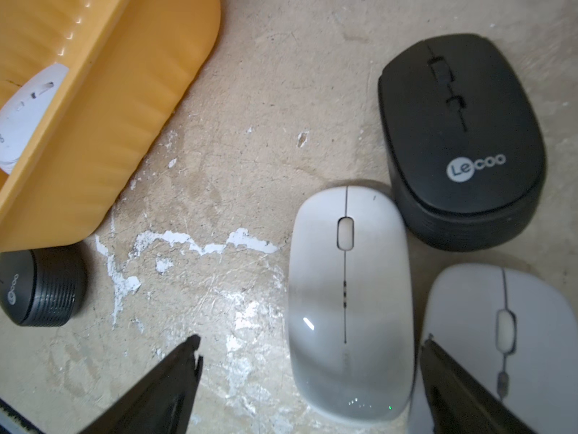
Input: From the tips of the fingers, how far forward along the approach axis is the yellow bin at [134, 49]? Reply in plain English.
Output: 3.8 inches from the fingertips.
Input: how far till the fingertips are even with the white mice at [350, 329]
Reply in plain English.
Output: Close to 0.6 inches.
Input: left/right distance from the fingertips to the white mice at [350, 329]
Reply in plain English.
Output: 0.8 inches to the right.
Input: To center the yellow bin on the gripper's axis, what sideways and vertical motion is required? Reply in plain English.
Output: That's 3.8 inches to the left and 4.1 inches up.
